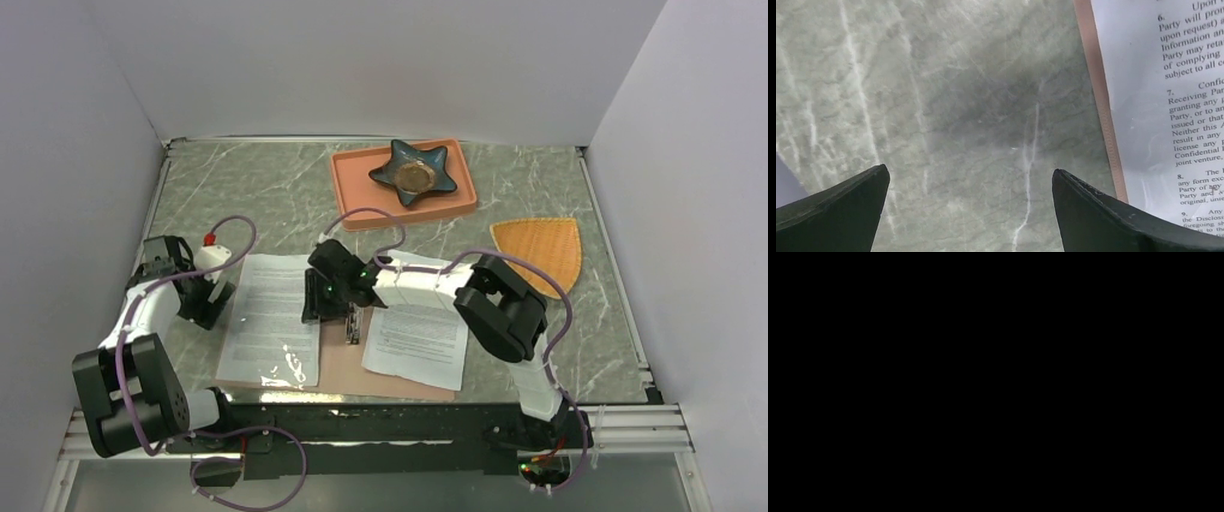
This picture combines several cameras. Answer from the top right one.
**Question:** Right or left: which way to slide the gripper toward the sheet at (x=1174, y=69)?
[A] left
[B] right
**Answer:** B

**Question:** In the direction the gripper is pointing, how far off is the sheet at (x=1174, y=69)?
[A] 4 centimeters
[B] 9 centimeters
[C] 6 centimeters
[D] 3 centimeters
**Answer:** D

